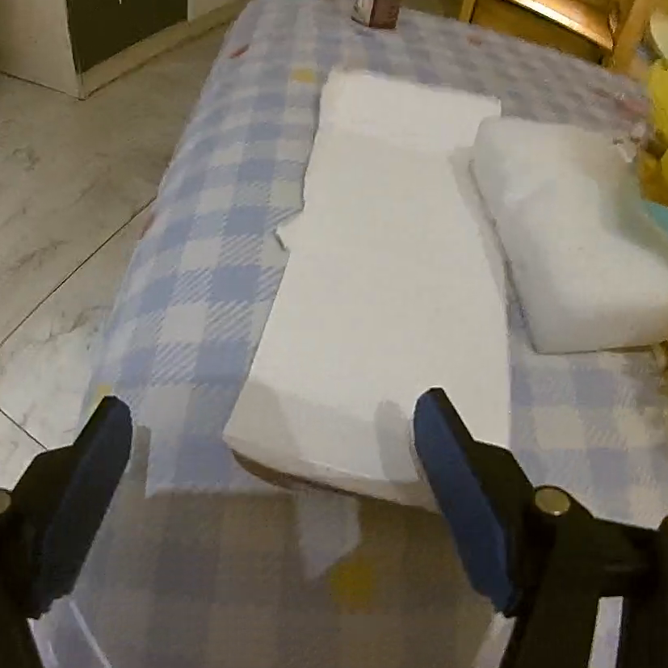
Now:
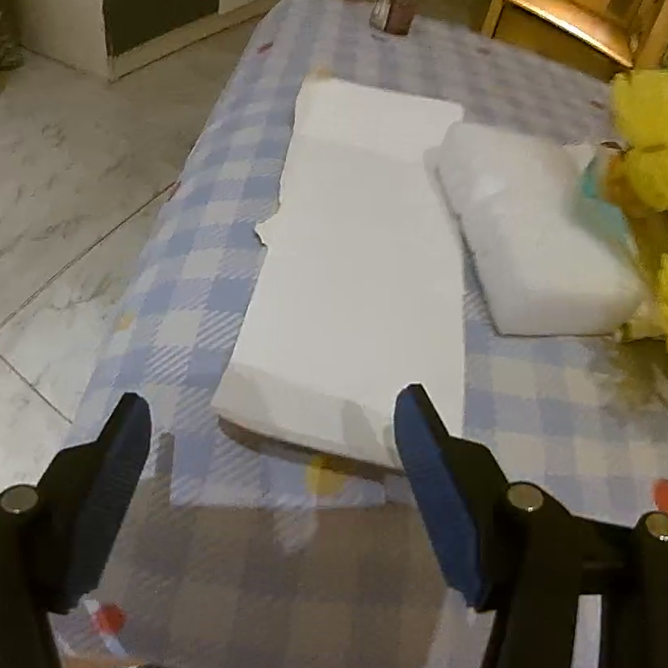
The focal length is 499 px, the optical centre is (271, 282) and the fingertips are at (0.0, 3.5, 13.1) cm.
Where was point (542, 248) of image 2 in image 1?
[586, 255]
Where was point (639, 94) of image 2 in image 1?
out of view
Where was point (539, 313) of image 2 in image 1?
[585, 327]
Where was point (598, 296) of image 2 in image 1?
[648, 309]
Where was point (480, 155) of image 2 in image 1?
[515, 154]
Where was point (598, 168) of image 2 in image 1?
[638, 168]
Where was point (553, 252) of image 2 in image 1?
[598, 260]
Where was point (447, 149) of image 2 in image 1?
[480, 147]
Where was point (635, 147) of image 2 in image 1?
out of view
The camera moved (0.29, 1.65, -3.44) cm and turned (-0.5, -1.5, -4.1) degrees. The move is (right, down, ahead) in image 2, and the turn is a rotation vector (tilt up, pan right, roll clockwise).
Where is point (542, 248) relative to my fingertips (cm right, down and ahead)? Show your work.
Same point in image 1: (586, 255)
Lens distortion: too large to triangulate
Estimated depth ≈ 17.3 cm
Right of the camera ≈ 10.5 cm
Down from the camera ≈ -1.3 cm
From the fingertips = (right, down, depth) - fingertips = (10.5, -1.3, 17.3) - (0.0, 3.5, 13.1) = (10.5, -4.8, 4.2) cm
Between the fingers? no
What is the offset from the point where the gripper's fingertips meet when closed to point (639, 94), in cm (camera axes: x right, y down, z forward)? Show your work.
Same point in image 1: out of view, so can't triangulate
Estimated depth ≈ 14.7 cm
Right of the camera ≈ 14.6 cm
Down from the camera ≈ -7.5 cm
From the fingertips = (right, down, depth) - fingertips = (14.6, -7.5, 14.7) - (0.0, 3.5, 13.1) = (14.6, -11.0, 1.6) cm
Between the fingers? no
